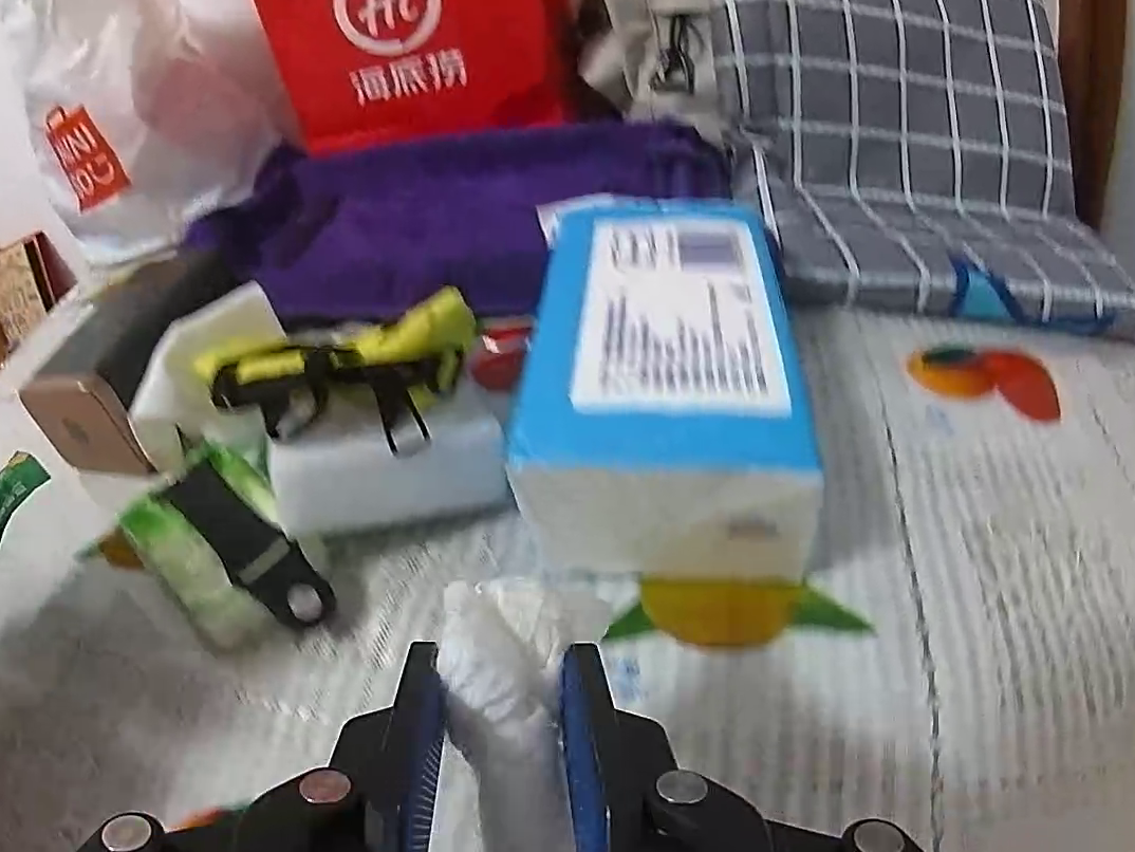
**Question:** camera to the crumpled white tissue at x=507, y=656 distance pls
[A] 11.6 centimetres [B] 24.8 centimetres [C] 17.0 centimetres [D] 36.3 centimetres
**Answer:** [A]

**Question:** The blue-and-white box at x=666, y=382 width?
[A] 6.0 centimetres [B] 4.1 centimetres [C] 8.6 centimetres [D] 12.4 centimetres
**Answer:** [C]

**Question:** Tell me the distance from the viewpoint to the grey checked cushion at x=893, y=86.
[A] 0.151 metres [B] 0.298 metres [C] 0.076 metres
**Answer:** [B]

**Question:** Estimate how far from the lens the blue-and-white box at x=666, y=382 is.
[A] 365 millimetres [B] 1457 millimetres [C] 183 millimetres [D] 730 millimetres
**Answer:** [C]

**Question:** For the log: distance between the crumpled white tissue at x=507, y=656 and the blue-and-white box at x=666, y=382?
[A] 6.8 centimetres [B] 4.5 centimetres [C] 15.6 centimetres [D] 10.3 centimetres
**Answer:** [D]

